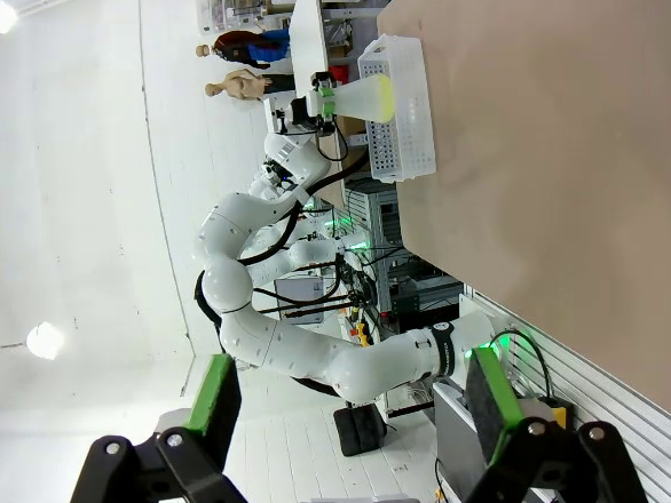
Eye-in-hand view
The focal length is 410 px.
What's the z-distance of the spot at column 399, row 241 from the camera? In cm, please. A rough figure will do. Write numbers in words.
One hundred ninety-six centimetres
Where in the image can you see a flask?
column 365, row 98
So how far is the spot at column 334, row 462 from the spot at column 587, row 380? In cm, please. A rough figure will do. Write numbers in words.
Two hundred thirty-four centimetres
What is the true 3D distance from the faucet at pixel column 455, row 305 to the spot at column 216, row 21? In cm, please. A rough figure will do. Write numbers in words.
Not in this picture
